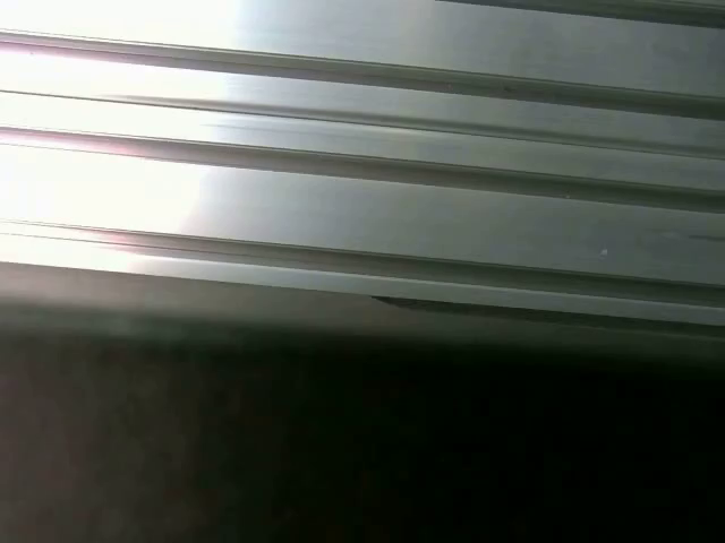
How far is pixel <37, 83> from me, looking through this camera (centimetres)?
19.1
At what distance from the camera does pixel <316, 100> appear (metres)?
0.191
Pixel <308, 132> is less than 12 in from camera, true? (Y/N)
Y
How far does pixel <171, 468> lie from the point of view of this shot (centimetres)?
16.0
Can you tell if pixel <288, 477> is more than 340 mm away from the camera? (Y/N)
N
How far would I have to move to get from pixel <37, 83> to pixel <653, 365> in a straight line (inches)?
10.7
